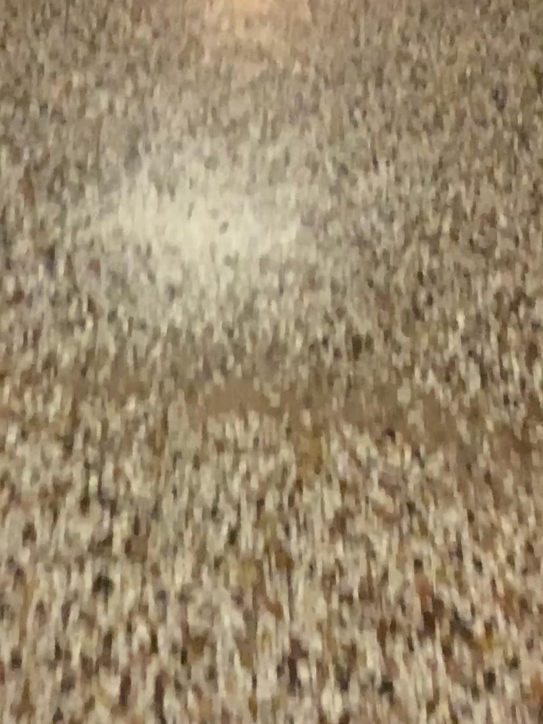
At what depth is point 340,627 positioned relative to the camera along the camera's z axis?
134 centimetres

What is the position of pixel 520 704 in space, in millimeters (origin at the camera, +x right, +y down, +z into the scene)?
(313, 433, 1319)

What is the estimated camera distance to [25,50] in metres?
2.07

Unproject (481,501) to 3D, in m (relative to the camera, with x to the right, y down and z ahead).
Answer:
(0.31, 0.20, 1.54)

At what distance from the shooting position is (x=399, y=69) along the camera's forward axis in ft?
7.55

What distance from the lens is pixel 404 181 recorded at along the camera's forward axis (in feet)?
6.65

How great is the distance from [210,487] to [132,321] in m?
0.33

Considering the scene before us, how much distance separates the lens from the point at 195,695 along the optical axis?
4.05 feet

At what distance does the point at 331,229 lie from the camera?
1.89m

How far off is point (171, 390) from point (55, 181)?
0.50 m

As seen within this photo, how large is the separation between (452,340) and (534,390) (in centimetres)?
15

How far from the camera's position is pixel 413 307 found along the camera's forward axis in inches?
70.6

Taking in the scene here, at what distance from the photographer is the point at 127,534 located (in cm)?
136

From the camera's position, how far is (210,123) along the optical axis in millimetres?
2027

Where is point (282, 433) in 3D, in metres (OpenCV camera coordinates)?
(0.02, 0.11, 1.54)
